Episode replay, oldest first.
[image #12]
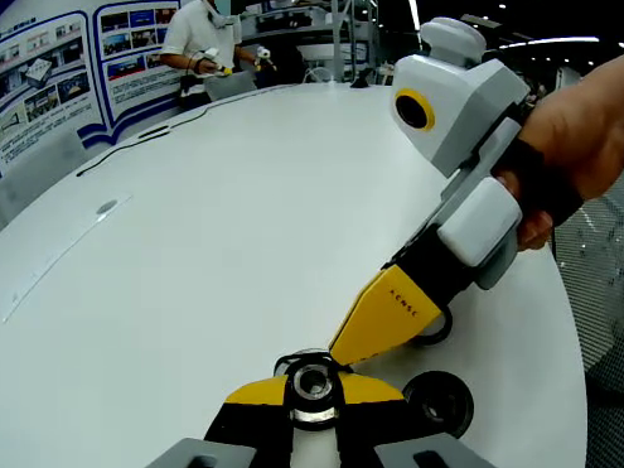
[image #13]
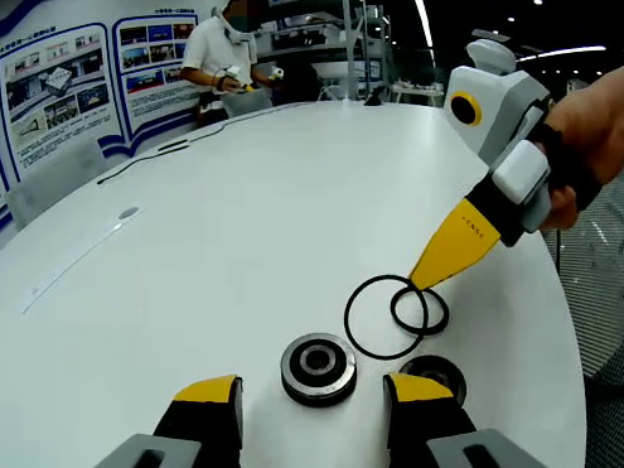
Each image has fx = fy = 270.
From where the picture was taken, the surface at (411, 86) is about 4837 millimeters away.
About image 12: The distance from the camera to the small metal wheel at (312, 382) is 119 millimeters.
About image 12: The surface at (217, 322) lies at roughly 172 millimeters from the camera.
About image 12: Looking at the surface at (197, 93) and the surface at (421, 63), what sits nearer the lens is the surface at (421, 63).
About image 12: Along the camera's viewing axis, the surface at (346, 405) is 79 millimeters out.
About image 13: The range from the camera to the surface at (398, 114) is 995 millimeters.
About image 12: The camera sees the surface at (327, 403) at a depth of 107 millimeters.
